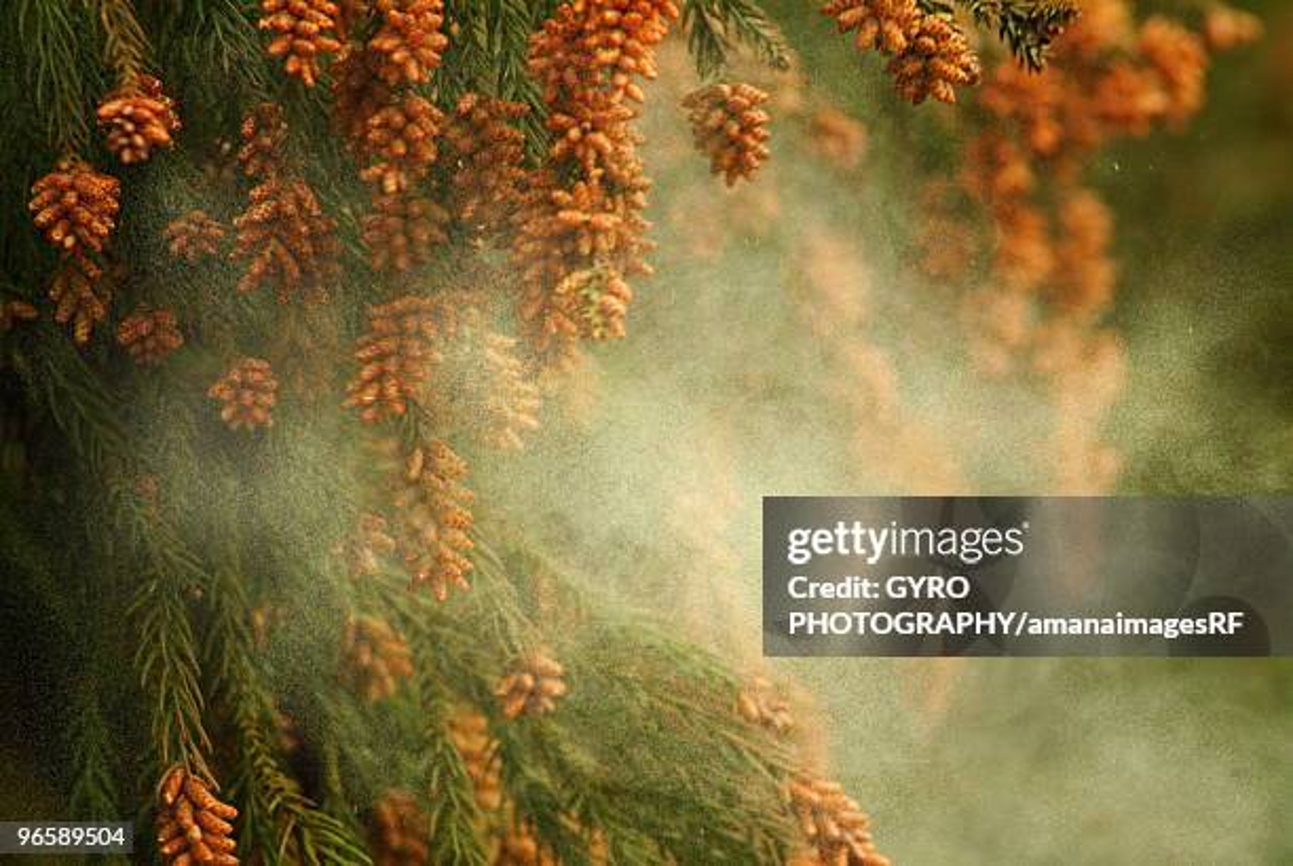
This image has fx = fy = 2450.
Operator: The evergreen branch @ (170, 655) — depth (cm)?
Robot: About 53.3 centimeters.
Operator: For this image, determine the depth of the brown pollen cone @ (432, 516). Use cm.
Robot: The camera is 53.3 centimeters from the brown pollen cone @ (432, 516).
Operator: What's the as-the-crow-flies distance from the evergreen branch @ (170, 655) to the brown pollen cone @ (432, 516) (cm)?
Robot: About 6.4 centimeters.
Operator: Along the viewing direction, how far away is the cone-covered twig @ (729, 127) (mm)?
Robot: About 557 millimeters from the camera.
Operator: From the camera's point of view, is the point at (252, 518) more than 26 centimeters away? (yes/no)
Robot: Yes
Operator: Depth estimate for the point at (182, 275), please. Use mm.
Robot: It's 557 millimeters away.
